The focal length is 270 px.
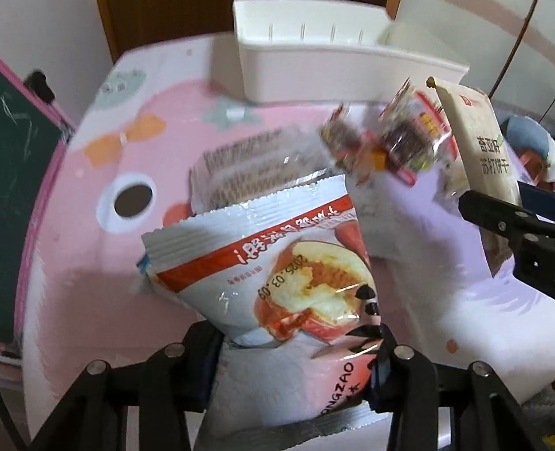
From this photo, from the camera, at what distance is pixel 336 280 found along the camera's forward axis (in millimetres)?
81

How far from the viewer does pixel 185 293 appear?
76mm

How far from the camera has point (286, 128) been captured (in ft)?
0.699

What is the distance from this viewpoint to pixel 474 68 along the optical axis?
86.5 cm

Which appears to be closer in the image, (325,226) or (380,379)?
(380,379)

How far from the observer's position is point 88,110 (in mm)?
313

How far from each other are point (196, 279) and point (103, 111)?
370mm

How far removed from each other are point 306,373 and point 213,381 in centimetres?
2.8

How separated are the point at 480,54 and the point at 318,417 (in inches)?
56.41

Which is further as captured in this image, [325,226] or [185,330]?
[185,330]

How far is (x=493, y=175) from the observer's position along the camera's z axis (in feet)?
0.429

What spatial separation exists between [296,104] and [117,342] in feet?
1.013

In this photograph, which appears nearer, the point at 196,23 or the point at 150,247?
the point at 150,247

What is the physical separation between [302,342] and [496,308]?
232mm

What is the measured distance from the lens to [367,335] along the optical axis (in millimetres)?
75

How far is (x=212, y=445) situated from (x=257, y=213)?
0.074 meters

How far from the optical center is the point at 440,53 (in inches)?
12.02

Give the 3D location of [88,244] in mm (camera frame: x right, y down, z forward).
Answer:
(-174, 16, 208)

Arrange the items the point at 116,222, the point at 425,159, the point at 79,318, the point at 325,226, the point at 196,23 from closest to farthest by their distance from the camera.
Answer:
the point at 325,226
the point at 79,318
the point at 116,222
the point at 425,159
the point at 196,23

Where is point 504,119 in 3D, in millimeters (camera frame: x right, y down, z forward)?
(1386, -666, 1150)

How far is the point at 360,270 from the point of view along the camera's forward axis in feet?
0.272

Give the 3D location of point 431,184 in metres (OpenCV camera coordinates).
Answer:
(0.163, -0.044, 0.255)

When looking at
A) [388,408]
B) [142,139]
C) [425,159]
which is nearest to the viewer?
[388,408]
